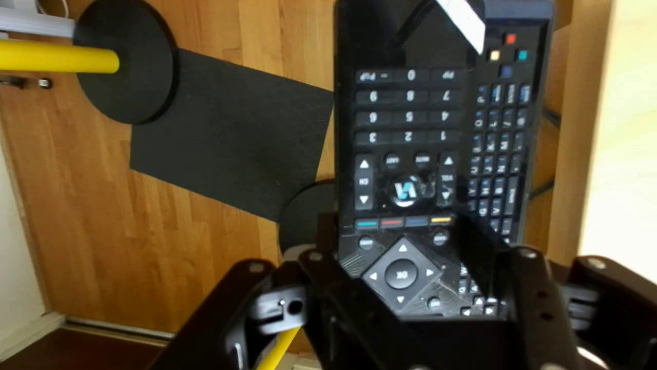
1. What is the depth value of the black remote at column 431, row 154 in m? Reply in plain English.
From the lens, the black remote at column 431, row 154 is about 0.15 meters away.
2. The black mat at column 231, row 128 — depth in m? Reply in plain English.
Looking through the camera, the black mat at column 231, row 128 is about 1.07 meters away.
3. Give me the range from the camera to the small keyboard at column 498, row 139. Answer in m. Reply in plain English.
The small keyboard at column 498, row 139 is at a depth of 0.15 meters.
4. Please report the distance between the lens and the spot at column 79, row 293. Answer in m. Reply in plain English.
The spot at column 79, row 293 sits 1.54 meters from the camera.
